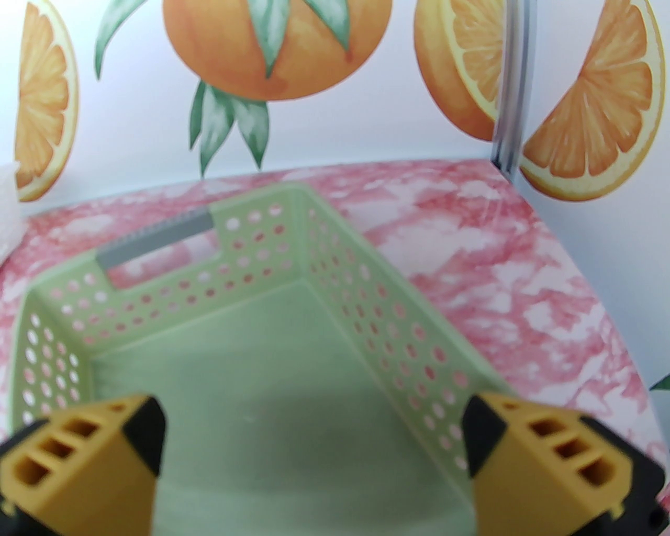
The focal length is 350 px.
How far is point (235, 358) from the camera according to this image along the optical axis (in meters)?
0.22

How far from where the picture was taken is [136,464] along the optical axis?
71 mm

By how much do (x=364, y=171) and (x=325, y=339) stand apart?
0.24 m

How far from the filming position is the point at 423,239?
0.30m

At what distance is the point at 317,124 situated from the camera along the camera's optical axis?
41.9 cm

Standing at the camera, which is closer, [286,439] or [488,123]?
[286,439]

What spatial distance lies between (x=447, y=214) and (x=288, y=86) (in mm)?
236

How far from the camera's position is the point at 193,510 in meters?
0.14

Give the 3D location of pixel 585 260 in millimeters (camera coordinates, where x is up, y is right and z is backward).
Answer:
(-9, 313, -307)

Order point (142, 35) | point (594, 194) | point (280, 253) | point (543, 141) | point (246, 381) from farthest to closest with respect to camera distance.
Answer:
point (543, 141)
point (142, 35)
point (594, 194)
point (280, 253)
point (246, 381)

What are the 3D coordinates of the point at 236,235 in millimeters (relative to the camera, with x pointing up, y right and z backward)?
(11, -48, -211)

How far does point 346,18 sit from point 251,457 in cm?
42.5

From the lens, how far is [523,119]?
38.6 cm

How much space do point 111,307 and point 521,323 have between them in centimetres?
28.9

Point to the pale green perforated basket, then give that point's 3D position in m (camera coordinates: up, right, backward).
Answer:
(376,324), at (-0.038, 0.033, -0.182)

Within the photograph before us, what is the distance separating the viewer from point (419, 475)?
0.497ft

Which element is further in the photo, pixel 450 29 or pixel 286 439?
pixel 450 29

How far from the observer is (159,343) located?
0.740 ft
